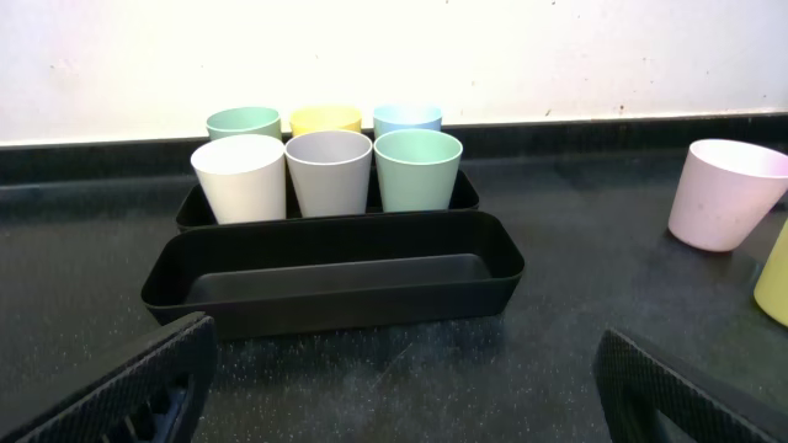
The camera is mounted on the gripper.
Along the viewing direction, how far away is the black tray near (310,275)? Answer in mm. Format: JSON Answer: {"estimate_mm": 328}
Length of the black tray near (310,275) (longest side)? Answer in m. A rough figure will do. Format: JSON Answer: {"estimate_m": 0.26}
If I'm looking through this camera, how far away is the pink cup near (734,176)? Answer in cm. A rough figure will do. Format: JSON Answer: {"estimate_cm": 32}
